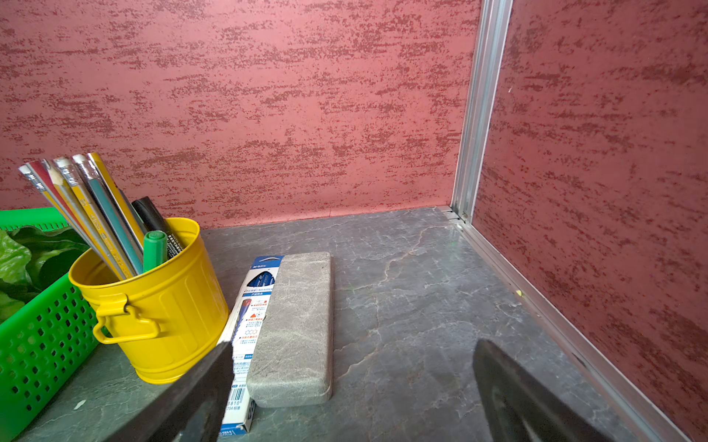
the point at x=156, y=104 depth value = 15.6 in
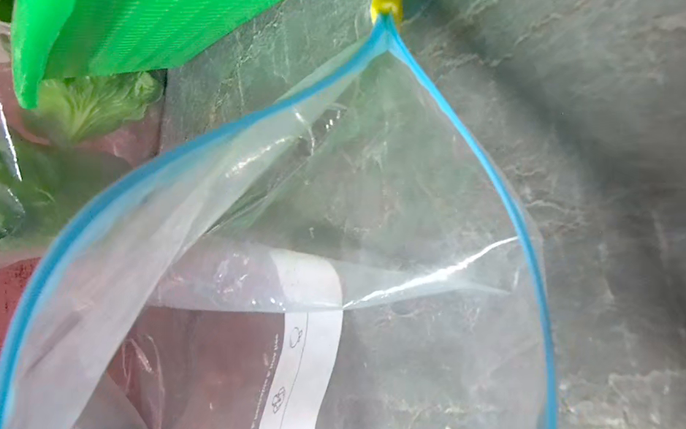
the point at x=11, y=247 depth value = 19.0 in
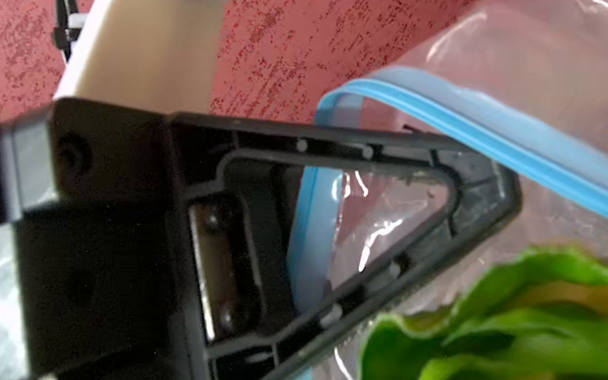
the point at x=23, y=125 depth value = 4.0 in
